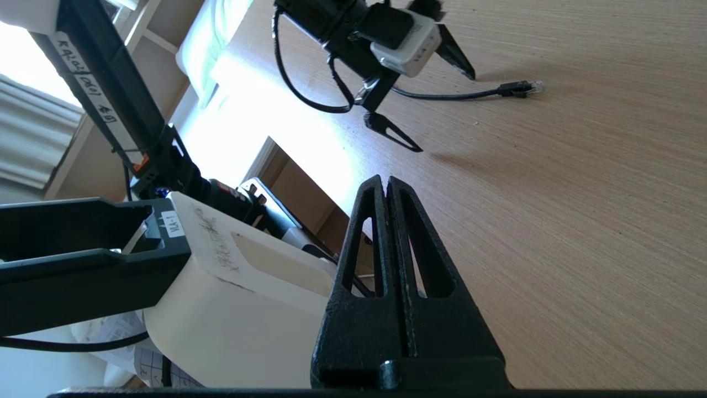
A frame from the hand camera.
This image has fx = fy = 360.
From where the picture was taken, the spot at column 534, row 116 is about 33.6 cm away.
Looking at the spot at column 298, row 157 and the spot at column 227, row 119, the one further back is the spot at column 227, row 119.
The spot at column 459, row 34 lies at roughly 44.0 cm from the camera.
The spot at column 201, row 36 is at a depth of 182.1 cm.
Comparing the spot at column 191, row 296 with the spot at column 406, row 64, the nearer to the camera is the spot at column 191, row 296.
